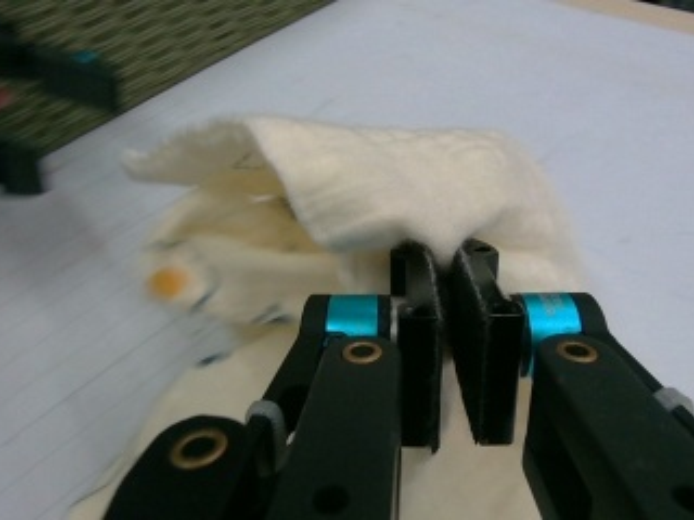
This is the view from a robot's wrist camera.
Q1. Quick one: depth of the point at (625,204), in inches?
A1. 8.3 in

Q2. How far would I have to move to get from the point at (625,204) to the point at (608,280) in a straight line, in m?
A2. 0.048 m

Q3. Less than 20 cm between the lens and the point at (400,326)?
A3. yep

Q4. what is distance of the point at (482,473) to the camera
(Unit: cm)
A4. 14.5 cm

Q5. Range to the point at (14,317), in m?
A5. 0.240 m

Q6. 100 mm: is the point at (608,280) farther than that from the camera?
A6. yep

